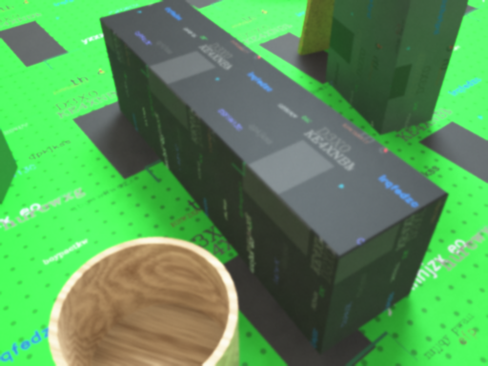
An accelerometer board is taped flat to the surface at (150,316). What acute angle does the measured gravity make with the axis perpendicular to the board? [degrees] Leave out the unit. 0
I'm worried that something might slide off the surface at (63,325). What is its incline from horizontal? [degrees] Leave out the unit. 90
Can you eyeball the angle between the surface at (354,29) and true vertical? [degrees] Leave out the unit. 0
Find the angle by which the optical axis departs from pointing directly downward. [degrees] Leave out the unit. 46
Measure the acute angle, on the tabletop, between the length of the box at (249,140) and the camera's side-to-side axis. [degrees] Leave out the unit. 57
